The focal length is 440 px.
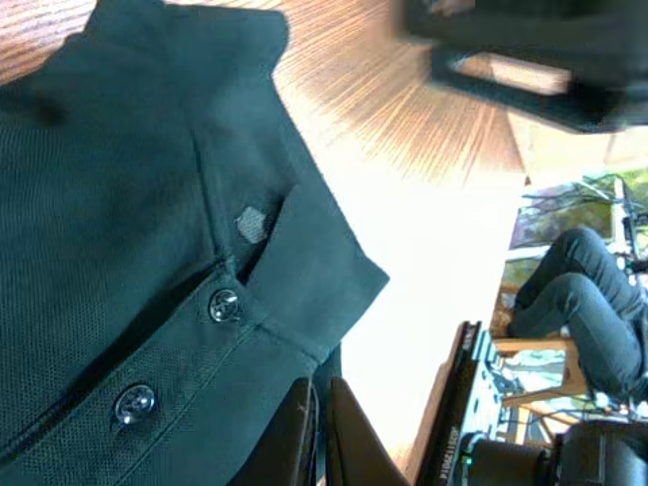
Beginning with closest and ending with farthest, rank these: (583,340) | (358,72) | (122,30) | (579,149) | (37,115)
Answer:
(37,115), (122,30), (358,72), (579,149), (583,340)

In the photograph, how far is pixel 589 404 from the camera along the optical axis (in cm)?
145.6

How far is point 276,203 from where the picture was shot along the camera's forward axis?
0.191 m

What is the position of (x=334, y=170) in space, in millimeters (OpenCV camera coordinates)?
(7, -51, 309)

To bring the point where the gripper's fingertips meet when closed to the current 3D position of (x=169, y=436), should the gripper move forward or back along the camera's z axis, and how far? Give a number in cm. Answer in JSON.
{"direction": "forward", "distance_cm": 4.5}

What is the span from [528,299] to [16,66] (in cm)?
170.3

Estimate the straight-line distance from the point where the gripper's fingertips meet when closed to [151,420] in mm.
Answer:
71

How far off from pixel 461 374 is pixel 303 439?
0.372 metres

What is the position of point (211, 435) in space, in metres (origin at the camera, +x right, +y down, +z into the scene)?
(-0.039, 0.067, 0.151)

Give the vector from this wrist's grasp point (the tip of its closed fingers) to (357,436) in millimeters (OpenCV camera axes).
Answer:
(6, -4, -28)

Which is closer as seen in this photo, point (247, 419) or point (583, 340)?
point (247, 419)

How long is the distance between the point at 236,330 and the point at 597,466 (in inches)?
10.45

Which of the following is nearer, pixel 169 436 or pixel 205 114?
pixel 169 436

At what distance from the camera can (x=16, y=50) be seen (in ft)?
0.536

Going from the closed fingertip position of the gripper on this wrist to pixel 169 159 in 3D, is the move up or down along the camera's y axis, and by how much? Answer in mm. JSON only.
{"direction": "up", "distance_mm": 64}

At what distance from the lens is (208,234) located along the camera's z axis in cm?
16.3

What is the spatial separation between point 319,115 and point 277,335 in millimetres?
177

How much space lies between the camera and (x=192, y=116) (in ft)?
0.553

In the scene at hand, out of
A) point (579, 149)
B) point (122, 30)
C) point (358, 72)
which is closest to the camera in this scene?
point (122, 30)

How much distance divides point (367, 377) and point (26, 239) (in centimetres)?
24.0

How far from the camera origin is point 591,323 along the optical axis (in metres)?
1.343

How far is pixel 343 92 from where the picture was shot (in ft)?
1.080

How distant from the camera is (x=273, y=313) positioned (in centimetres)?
17.9

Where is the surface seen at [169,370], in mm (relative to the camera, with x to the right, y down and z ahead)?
(-51, 42, 144)

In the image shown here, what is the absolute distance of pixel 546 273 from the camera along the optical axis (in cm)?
153.5

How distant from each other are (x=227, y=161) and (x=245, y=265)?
42 mm

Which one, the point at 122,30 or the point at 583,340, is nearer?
the point at 122,30
